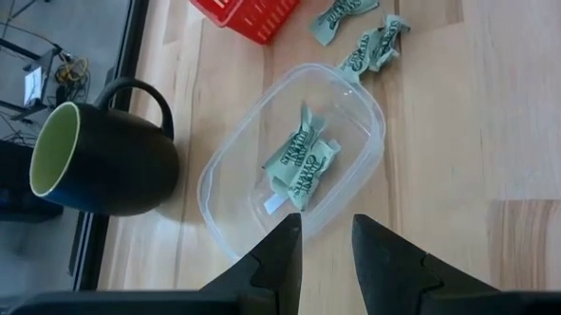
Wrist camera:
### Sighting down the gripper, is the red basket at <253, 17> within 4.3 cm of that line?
No

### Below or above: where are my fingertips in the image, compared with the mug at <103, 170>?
Below

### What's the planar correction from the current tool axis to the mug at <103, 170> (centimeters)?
Left: 17.4 cm / down: 2.9 cm

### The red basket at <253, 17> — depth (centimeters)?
27.5 cm

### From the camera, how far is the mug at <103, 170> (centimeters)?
25.4 cm

